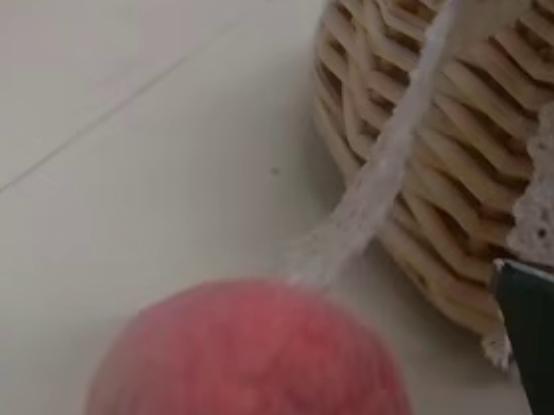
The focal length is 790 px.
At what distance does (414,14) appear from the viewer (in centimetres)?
16.6

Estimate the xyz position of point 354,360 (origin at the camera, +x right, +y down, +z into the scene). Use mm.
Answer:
(12, 25, 132)

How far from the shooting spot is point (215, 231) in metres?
0.210

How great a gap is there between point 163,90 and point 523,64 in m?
0.139

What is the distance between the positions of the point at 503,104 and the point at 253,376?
6.6 centimetres

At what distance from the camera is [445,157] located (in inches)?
6.22

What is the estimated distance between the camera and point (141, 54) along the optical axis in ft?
0.873

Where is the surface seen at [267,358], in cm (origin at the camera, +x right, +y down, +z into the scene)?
(-0.2, 2.4, 12.3)

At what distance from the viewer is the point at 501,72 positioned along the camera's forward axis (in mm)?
143

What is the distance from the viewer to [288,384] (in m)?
0.122

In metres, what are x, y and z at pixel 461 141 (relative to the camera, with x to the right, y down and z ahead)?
(0.034, -0.012, 0.156)

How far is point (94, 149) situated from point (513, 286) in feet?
0.504

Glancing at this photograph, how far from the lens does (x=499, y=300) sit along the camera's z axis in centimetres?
10.7

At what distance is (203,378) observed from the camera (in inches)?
4.76

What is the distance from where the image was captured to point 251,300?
0.442 feet

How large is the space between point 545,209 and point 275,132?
0.120 metres

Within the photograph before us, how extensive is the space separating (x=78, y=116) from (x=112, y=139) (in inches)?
0.61
